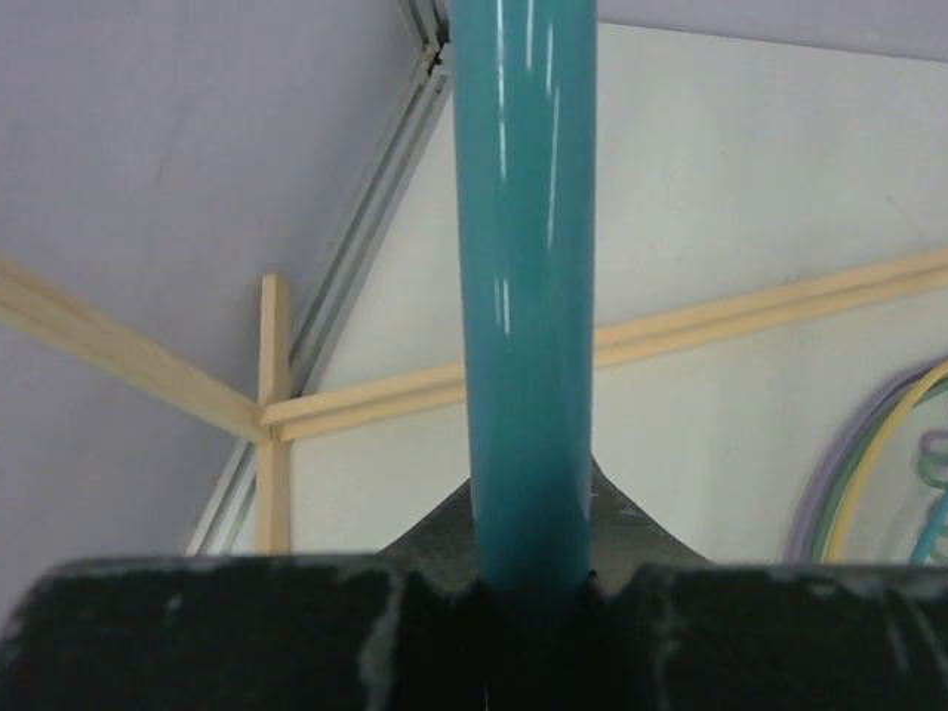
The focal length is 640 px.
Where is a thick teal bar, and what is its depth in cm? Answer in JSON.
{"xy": [523, 40], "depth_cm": 5.5}
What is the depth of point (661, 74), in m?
0.57
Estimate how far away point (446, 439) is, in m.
0.47
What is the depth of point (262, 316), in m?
0.51
